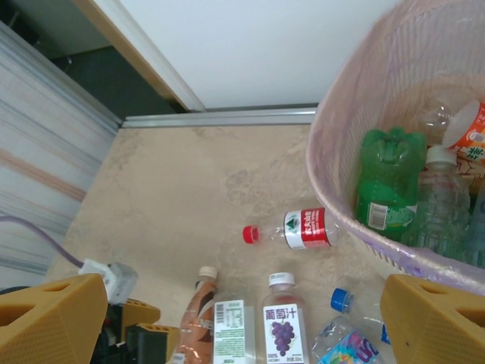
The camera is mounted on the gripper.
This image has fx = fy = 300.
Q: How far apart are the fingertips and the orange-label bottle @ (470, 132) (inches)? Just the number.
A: 12.8
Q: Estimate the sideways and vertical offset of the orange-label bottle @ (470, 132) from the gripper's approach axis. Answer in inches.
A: right by 9.1 and down by 0.8
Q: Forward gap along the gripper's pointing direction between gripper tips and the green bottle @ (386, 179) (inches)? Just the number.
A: 8.0
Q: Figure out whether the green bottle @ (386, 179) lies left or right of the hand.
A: right
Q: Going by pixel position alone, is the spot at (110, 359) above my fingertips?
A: no
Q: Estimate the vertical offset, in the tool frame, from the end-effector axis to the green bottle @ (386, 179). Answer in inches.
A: down by 2.4
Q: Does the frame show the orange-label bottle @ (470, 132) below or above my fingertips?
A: above
